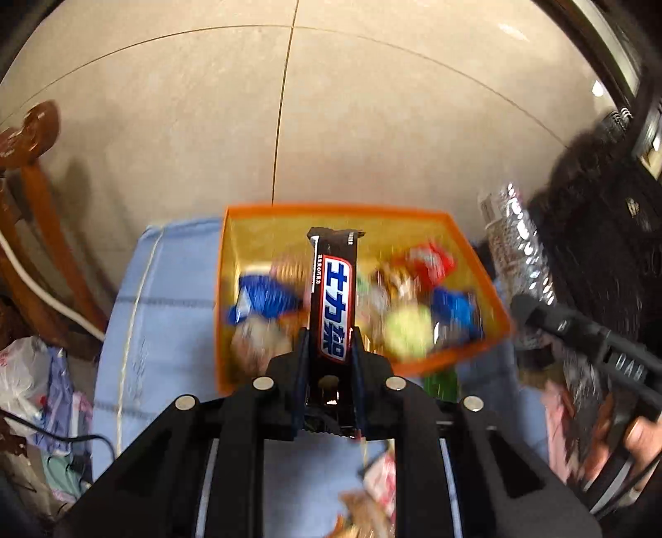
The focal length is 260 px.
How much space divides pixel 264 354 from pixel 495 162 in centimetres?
43.8

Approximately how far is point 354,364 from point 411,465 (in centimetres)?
4.9

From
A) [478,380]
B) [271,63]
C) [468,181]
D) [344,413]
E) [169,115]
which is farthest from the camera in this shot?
[468,181]

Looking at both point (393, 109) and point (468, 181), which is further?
point (468, 181)

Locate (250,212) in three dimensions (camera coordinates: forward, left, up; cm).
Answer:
(29.5, 9.5, 7.5)

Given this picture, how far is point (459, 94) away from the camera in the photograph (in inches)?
9.50

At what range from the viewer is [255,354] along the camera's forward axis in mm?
216

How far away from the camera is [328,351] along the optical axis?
104 mm

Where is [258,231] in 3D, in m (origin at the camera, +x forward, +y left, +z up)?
(0.323, 0.091, 0.055)

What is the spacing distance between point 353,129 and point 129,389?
44.8cm

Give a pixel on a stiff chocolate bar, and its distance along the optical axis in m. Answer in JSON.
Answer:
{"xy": [334, 290], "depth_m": 0.112}

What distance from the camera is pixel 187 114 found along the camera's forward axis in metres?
0.245

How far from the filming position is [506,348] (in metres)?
0.364

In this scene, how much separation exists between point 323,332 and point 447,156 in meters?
0.350

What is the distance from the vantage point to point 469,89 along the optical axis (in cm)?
23.2

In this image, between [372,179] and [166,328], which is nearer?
[166,328]

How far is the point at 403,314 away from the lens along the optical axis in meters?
0.267

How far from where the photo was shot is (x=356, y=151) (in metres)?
0.321
